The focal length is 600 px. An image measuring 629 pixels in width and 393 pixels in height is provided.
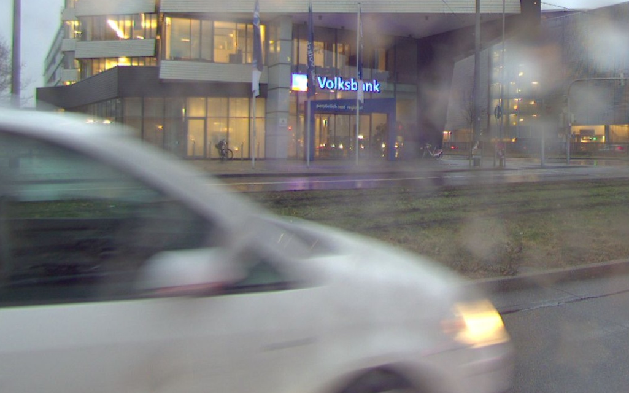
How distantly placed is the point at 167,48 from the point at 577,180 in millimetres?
25784

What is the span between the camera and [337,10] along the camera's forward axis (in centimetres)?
3467

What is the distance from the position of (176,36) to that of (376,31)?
1343 centimetres

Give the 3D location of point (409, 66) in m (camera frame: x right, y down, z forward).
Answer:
(6.93, -9.17, 43.14)

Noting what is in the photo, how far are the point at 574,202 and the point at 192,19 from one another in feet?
96.6

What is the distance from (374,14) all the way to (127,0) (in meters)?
28.0

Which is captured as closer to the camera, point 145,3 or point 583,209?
point 583,209

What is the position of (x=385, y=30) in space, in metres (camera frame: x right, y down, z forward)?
(4.88, -11.03, 40.77)

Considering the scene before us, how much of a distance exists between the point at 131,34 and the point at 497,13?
34.0 meters

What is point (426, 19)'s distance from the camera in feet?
121

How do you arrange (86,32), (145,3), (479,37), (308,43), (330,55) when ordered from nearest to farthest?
(308,43) → (479,37) → (330,55) → (145,3) → (86,32)

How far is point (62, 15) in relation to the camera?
7774cm

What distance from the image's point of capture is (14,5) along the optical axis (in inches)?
975

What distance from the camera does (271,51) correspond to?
119 feet

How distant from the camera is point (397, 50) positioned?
44.4m

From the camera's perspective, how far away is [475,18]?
1171 inches

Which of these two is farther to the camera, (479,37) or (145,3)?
(145,3)

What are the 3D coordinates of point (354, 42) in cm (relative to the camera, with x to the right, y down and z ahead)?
(177, -656, 2629)

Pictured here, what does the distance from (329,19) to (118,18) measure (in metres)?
30.2

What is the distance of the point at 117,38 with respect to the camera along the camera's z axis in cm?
5472

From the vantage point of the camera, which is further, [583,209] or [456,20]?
[456,20]

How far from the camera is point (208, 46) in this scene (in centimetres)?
3675

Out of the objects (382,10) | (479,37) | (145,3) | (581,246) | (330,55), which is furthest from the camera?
(145,3)
